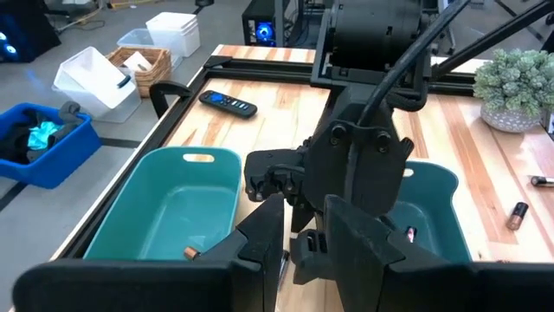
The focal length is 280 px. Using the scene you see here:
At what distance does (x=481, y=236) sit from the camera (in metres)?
0.388

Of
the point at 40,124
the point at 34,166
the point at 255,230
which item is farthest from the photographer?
the point at 40,124

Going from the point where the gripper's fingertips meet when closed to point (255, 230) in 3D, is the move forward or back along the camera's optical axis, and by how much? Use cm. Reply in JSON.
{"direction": "back", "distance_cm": 3.7}

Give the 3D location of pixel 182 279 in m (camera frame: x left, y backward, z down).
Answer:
(0.012, -0.034, 0.015)

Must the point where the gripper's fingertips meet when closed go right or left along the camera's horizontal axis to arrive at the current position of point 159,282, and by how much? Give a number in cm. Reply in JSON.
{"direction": "left", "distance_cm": 2.5}

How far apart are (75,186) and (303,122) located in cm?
165.6

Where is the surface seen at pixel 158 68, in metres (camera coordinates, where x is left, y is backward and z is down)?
(0.957, -2.209, -0.717)

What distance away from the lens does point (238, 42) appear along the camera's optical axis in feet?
9.331

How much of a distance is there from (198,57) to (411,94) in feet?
8.967

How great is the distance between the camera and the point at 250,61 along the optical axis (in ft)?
2.437

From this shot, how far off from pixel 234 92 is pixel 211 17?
10.366 ft

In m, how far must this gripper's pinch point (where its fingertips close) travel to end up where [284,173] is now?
0.141

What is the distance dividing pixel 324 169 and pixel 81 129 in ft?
6.527

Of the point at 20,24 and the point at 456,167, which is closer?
the point at 456,167

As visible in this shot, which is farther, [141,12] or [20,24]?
[141,12]

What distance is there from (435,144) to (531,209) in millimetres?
170

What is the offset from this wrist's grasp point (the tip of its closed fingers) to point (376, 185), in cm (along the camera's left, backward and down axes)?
(-4.7, -5.5, -0.4)

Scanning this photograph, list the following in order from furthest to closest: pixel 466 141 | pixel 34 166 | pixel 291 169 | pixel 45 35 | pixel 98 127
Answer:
pixel 45 35, pixel 98 127, pixel 34 166, pixel 466 141, pixel 291 169

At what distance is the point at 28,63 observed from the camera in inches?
108.72

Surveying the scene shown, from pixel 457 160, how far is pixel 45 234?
181.8 centimetres

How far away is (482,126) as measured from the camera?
550 millimetres

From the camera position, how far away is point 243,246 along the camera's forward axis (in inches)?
2.54

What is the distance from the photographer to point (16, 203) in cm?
156.9

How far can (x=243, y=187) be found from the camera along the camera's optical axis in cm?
45.9

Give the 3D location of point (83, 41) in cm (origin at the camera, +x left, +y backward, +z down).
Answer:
(217.9, -308.1, -130.5)

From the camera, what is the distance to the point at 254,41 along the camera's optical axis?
2.158 meters

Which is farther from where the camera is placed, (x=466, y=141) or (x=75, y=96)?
(x=75, y=96)
